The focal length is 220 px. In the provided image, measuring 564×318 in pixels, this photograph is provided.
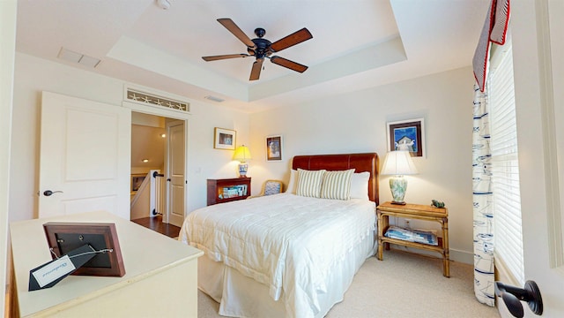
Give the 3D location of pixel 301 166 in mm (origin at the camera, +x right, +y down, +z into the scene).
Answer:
(352, 133, 3928)

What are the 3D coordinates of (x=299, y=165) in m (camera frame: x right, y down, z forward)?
(0.31, 0.12, 3.97)

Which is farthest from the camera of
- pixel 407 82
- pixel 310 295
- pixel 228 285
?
pixel 407 82

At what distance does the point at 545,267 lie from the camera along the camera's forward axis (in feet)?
1.57

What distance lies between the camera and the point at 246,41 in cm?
210

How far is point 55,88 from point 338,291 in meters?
3.74

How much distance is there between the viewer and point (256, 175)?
4.79m

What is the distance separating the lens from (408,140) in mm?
3012

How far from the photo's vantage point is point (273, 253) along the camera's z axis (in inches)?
60.6

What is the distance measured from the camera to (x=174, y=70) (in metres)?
3.08

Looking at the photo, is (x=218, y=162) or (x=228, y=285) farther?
(x=218, y=162)

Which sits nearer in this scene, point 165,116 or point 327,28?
point 327,28

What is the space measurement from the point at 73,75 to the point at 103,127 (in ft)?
2.23

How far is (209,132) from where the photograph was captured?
4.24 metres

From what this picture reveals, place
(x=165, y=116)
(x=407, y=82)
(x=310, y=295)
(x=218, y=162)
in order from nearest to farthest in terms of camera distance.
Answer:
1. (x=310, y=295)
2. (x=407, y=82)
3. (x=165, y=116)
4. (x=218, y=162)

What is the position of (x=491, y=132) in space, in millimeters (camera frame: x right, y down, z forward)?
(1785, -229, 1890)

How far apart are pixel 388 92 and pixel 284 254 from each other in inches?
110

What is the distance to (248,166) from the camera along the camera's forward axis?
483 cm

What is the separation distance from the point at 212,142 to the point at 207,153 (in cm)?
24

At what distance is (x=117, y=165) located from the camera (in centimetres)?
298

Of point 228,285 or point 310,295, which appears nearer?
point 310,295

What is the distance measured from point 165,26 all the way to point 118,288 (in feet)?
8.45

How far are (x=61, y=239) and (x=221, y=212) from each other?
1417 mm
